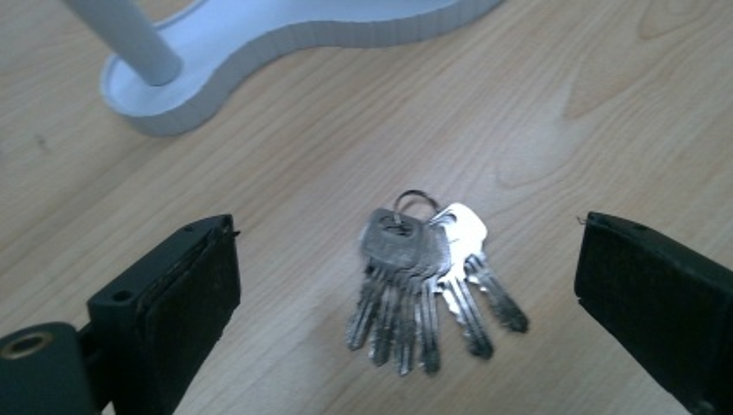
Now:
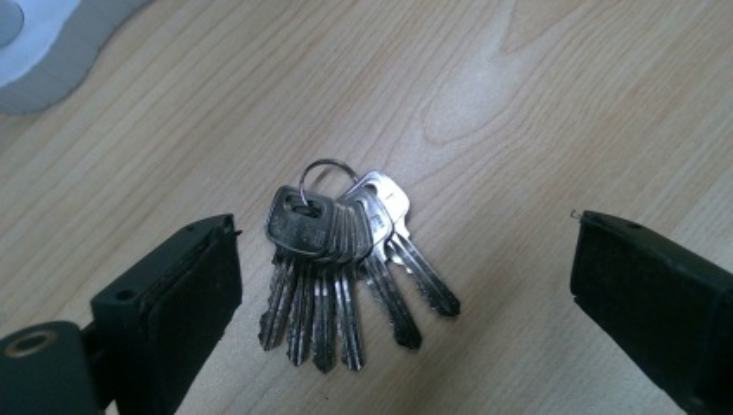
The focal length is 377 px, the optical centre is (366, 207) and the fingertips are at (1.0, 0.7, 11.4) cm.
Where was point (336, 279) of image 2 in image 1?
[419, 290]
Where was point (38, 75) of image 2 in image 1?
[187, 107]
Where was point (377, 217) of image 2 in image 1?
[457, 241]
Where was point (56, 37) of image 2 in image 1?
[206, 80]
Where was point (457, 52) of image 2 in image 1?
[525, 115]
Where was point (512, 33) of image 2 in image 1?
[572, 104]
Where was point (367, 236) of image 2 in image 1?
[448, 256]
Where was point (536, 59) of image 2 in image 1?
[593, 125]
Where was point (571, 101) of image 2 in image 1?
[624, 160]
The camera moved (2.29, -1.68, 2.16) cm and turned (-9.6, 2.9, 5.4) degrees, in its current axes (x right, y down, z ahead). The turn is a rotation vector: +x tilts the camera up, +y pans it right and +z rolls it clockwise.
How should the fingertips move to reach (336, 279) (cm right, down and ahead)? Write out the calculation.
Same point in image 1: (419, 290)
Lens distortion: small
Corrected for the turn = (419, 290) rotated by (9.6, -2.9, -5.4) degrees = (403, 221)
Disparity in x = 403 - 336 = 67 px
Pixels from centre = 403 - 366 = 37 px
Depth = (focal length * move right - pixels from centre * move ahead) / disparity = (377 * 2.29 - 37 * 2.16) / 67 = (863.33 - 79.92) / 67 = 783.41 / 67 = 11.7 cm
Right of the camera = (x - centre x) * depth / focal length = (336 - 366) * 11.7 / 377 = -0.9 cm
Down from the camera = (y - centre y) * depth / focal length = (279 - 207) * 11.7 / 377 = 2.2 cm
Offset = (right, down, depth) - fingertips = (-0.9, 2.2, 11.7) - (1.0, 0.7, 11.4) = (-1.9, 1.5, 0.3) cm
Would the fingertips close on that exact spot? maybe
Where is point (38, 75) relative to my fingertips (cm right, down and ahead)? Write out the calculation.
Same point in image 1: (187, 107)
Lens distortion: small
Corrected for the turn = (187, 107) rotated by (9.6, -2.9, -5.4) degrees = (139, 52)
Disparity in x = 139 - 38 = 101 px
Pixels from centre = 139 - 366 = -227 px
Depth = (focal length * move right - pixels from centre * move ahead) / disparity = (377 * 2.29 - (-227) * 2.16) / 101 = (863.33 - (-490.32)) / 101 = 1353.65 / 101 = 13.4 cm
Right of the camera ≈ -11.8 cm
Down from the camera ≈ -4.8 cm
Offset = (right, down, depth) - fingertips = (-11.8, -4.8, 13.4) - (1.0, 0.7, 11.4) = (-12.8, -5.5, 2.0) cm
Would the fingertips close on that exact spot? no
